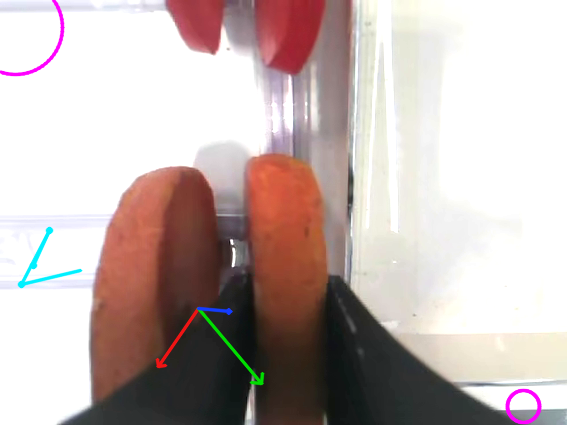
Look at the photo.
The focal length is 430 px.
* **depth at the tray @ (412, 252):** 19.4 cm
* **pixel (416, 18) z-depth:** 16.9 cm
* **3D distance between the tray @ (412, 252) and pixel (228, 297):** 11.7 cm
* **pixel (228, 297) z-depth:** 10.1 cm
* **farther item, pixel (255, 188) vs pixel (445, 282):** pixel (445, 282)
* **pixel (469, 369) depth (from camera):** 19.0 cm
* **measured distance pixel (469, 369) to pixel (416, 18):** 14.9 cm
